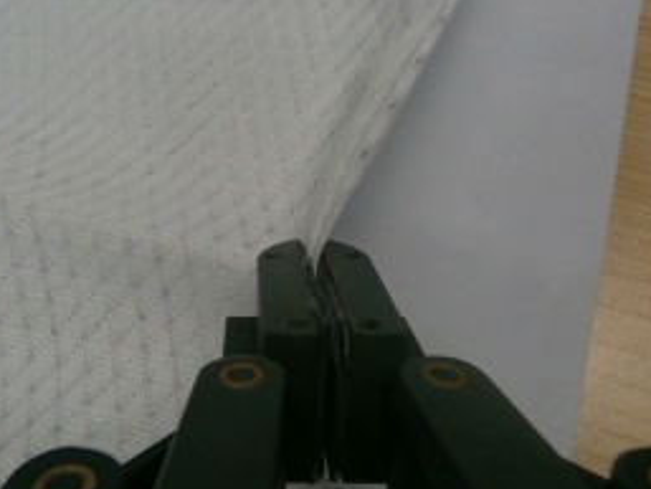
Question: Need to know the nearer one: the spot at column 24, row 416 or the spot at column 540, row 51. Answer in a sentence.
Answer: Depth-wise, of the spot at column 24, row 416 and the spot at column 540, row 51, the nearer is the spot at column 24, row 416.

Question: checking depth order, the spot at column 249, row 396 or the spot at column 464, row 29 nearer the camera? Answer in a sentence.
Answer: Comparing the spot at column 249, row 396 and the spot at column 464, row 29, the smaller distance from the camera belongs to the spot at column 249, row 396.

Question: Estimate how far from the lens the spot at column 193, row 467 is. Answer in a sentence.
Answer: The spot at column 193, row 467 has a depth from the camera of 2.1 inches.

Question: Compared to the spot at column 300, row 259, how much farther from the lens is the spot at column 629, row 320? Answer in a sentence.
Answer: Seen from the camera, the spot at column 629, row 320 lies further off than the spot at column 300, row 259 by about 2.2 inches.

